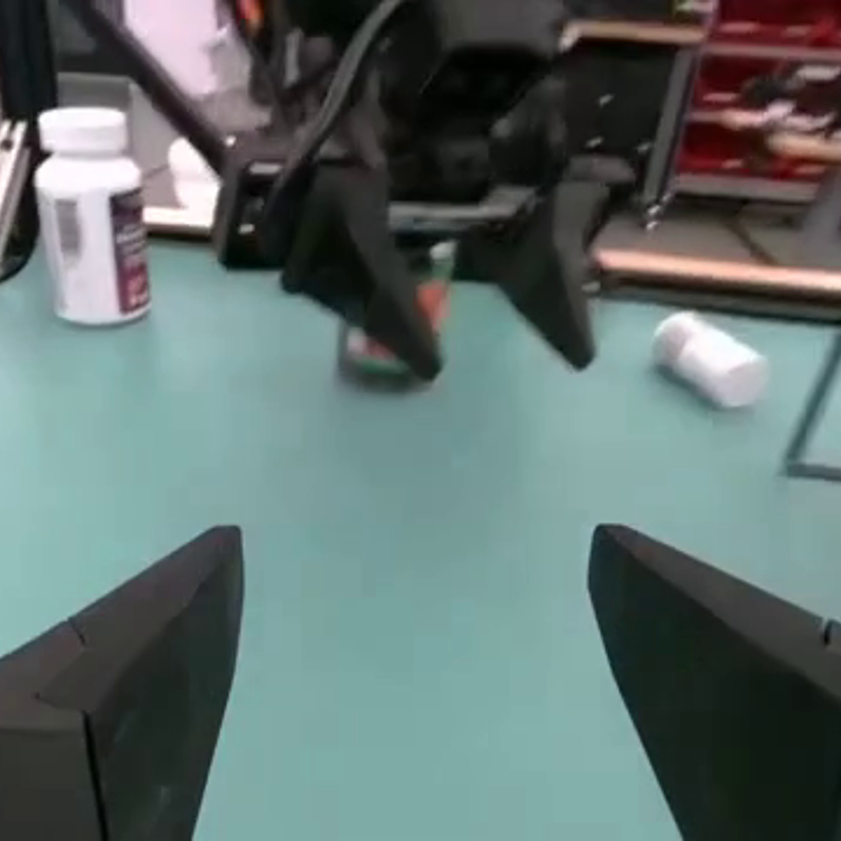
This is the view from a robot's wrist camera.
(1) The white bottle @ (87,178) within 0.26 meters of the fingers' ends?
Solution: nope
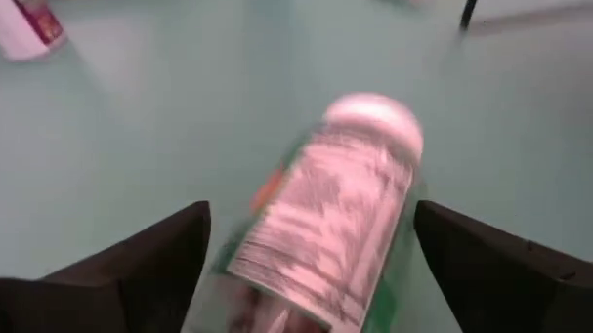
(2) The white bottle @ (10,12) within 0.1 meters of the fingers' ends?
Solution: nope
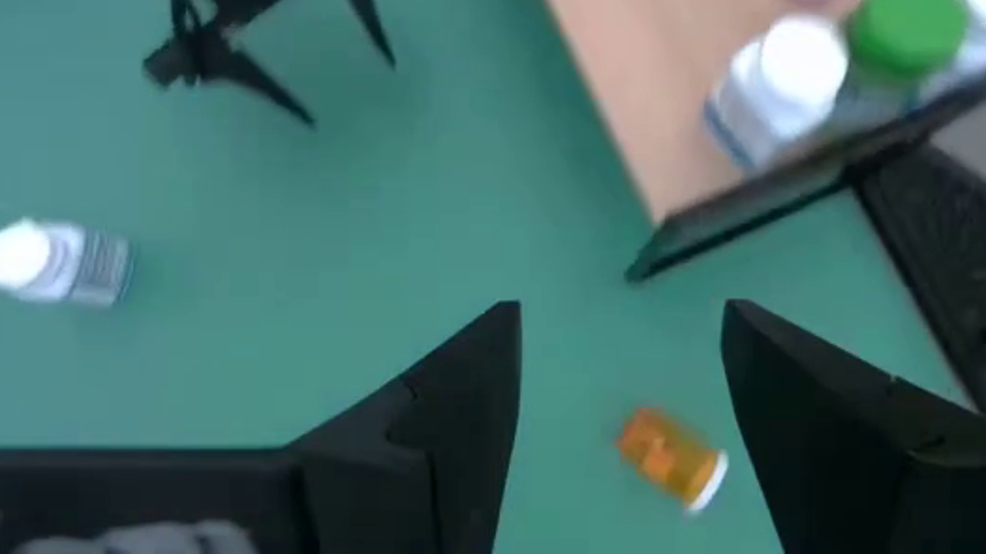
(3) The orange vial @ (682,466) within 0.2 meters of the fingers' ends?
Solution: nope
